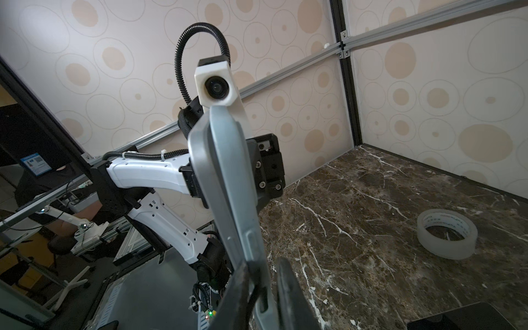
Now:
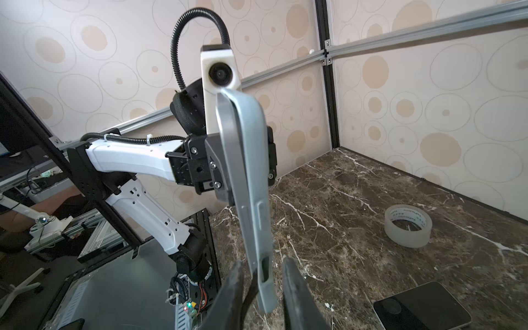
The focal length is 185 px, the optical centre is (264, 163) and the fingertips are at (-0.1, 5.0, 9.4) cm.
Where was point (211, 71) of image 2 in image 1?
[206, 86]
